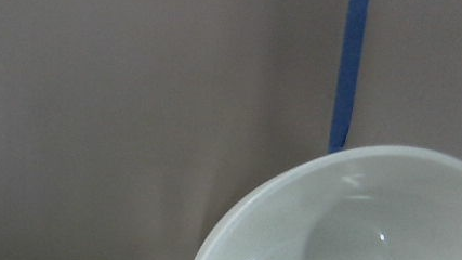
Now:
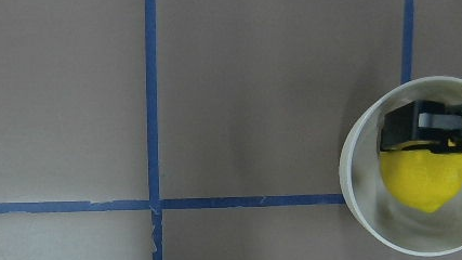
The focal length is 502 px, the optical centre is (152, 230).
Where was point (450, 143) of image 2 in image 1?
moved
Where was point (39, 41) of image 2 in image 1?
out of view
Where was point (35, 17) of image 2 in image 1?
out of view
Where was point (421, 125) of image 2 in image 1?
moved
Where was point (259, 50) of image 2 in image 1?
[94, 82]
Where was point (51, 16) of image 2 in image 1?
out of view
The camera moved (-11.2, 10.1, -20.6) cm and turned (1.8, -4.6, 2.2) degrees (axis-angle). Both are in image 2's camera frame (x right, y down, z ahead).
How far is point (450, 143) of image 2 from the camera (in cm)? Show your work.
In image 1: it moved, so can't triangulate
Depth by eye ≈ 39.3 cm
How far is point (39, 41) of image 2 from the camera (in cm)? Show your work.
In image 1: out of view, so can't triangulate
Depth by eye ≈ 46.1 cm
